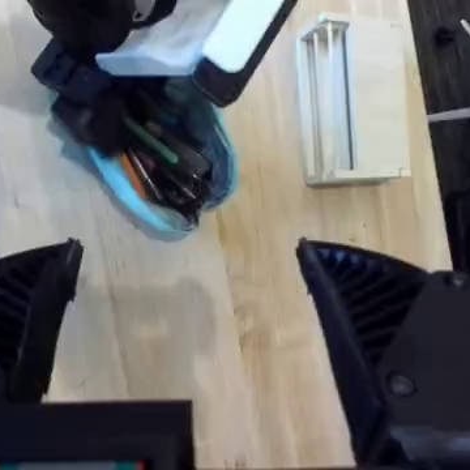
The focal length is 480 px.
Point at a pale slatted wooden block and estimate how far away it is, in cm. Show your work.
Position in the image: (353, 97)
Edges: (296, 100), (405, 97)
Size in the image = √((405 − 296)² + (100 − 97)²) = 109 px
Physical size ≈ 12.2 cm
Depth = focal length × physical size ÷ size in the image = 480 × 12.2 ÷ 109 = 53.7 cm
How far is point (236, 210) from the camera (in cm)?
56.4
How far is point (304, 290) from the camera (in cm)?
58.4
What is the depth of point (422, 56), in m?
1.676
